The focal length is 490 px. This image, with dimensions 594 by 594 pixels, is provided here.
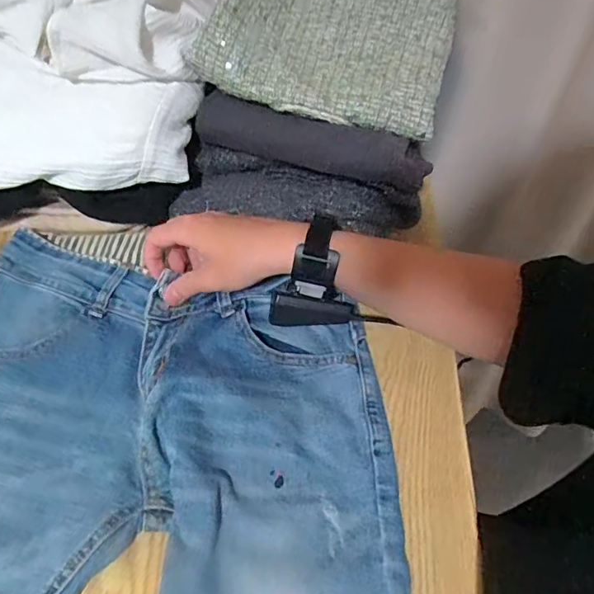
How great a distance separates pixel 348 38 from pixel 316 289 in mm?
283

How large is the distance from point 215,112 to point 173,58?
0.063 meters

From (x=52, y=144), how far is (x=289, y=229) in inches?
9.06

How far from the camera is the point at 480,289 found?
40.7 cm

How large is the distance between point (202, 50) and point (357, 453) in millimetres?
387

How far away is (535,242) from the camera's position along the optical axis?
738 mm

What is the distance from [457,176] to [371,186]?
0.235 m

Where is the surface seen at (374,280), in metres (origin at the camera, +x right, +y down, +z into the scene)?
(0.066, -0.015, 0.423)

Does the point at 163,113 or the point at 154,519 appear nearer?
the point at 154,519

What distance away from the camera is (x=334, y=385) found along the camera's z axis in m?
0.428

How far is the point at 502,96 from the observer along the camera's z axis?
22.45 inches

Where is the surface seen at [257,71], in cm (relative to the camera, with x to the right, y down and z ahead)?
(-3.8, -21.7, 47.5)

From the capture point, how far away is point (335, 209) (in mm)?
503

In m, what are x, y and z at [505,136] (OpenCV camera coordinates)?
(0.253, -0.196, 0.607)

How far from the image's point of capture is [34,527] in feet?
1.124

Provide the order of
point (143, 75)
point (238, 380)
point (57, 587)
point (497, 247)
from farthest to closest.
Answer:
point (497, 247), point (143, 75), point (238, 380), point (57, 587)

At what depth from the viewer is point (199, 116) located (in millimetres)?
510

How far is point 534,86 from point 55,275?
21.36 inches

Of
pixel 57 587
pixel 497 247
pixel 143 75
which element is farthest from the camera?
pixel 497 247

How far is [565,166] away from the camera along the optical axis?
0.623 metres

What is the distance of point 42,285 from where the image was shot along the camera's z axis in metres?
0.472

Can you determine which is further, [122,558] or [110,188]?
[110,188]
